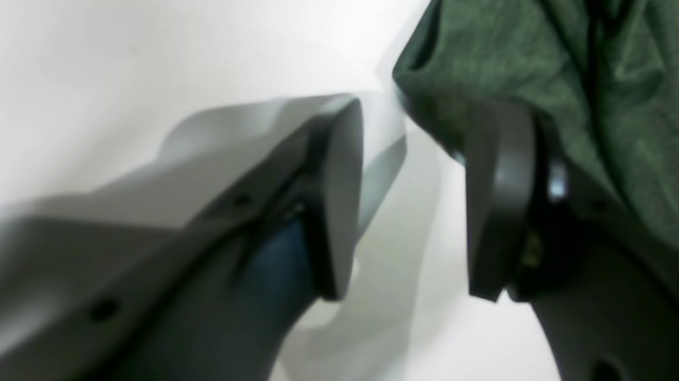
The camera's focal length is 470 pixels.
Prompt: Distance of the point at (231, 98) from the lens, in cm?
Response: 10.8cm

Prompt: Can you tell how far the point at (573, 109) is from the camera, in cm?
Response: 15.1cm

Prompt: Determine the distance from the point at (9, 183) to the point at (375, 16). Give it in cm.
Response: 8.2cm

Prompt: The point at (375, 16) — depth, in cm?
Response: 11.8cm

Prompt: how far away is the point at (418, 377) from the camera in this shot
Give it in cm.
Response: 15.7cm

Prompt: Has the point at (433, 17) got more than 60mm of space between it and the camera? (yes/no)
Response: yes

